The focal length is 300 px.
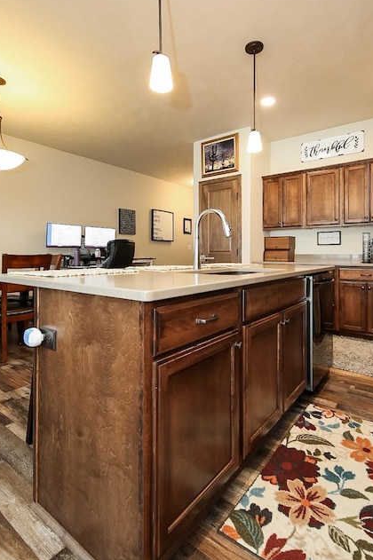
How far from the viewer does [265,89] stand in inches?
117

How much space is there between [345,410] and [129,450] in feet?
5.49

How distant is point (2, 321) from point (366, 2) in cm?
400

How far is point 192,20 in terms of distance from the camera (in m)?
2.05

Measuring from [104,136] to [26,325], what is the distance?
284 cm

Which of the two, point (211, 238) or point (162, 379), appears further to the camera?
point (211, 238)

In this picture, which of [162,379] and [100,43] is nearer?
[162,379]

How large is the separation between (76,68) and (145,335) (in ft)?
9.81

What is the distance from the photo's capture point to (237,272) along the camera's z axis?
2239 mm

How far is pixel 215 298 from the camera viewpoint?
1.13 meters

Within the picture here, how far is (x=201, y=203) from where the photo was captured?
4582 millimetres

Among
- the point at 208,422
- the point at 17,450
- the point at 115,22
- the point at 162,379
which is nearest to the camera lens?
the point at 162,379

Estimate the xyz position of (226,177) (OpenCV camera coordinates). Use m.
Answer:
(0.60, -1.56, 4.26)

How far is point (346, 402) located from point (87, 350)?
1.91 metres

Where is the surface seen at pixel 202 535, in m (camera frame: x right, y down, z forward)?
(0.07, 0.92, 1.20)

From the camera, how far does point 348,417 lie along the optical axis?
1.93 metres

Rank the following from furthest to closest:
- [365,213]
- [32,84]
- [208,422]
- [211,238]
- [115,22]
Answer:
1. [211,238]
2. [365,213]
3. [32,84]
4. [115,22]
5. [208,422]

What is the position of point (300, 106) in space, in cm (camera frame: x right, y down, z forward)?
(138, -212, 332)

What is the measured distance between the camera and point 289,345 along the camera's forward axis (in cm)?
178

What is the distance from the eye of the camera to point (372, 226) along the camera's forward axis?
3.87 meters

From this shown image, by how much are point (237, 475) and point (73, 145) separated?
194 inches

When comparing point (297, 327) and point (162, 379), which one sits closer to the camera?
point (162, 379)

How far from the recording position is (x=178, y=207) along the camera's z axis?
7400mm
